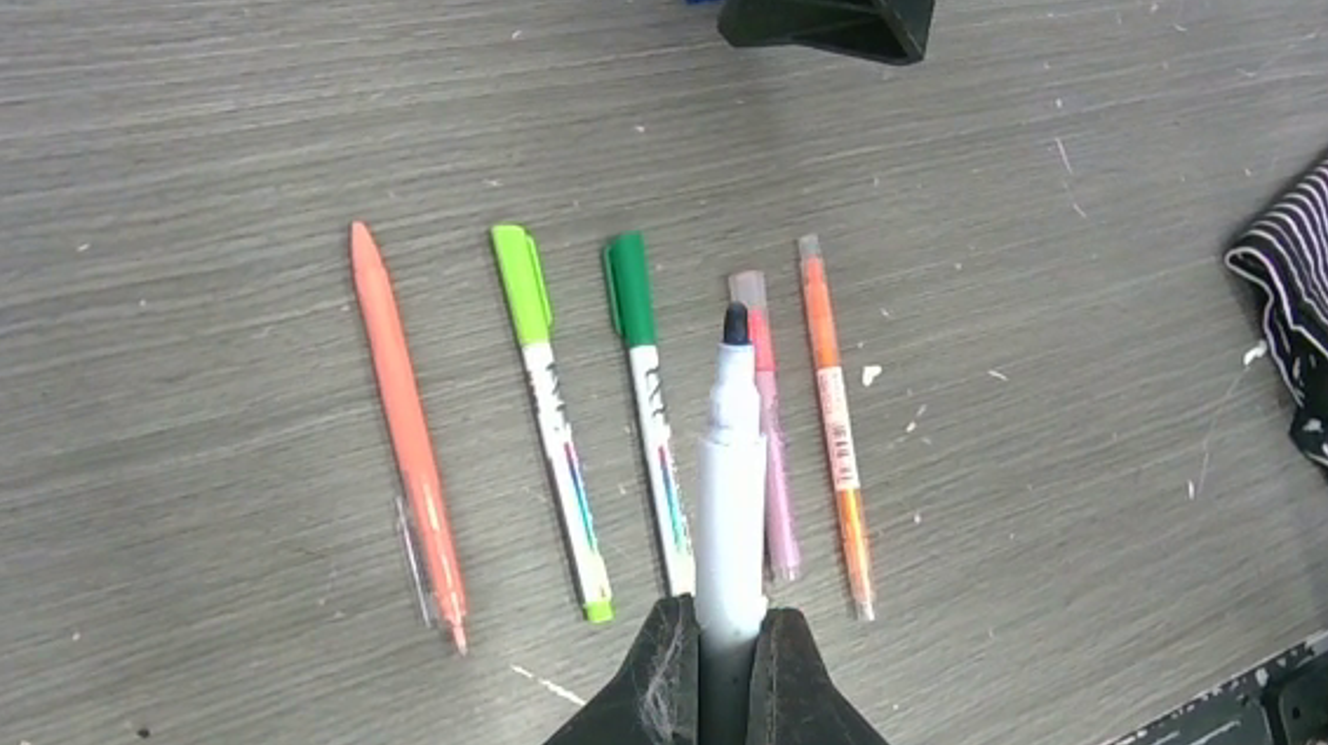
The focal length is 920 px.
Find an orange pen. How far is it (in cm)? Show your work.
Pixel: (424, 508)
Edges: (356, 222), (449, 629)
Apparent span = √((449 - 356)² + (629 - 222)²) = 417 px
True span ≈ 13.8 cm
Distance from the camera = focal length × true span / apparent span = 920 × 13.8 / 417 = 30.4 cm
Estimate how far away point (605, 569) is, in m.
0.333
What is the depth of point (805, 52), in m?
0.375
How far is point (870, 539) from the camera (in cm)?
37.5
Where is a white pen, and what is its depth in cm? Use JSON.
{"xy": [732, 461], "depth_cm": 11.7}
